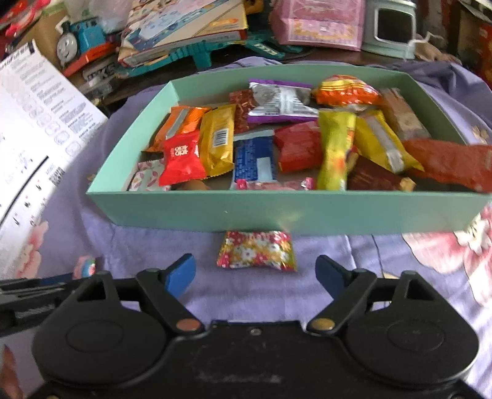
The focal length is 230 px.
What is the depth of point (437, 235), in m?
0.160
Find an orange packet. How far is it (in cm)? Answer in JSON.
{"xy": [181, 122], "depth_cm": 28.0}
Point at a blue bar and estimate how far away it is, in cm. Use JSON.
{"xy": [253, 158], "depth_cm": 22.6}
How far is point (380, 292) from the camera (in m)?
0.074
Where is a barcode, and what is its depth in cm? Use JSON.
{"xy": [218, 141], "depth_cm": 24.4}
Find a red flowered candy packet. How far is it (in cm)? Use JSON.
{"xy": [256, 250], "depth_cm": 17.0}
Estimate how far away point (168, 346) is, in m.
0.046
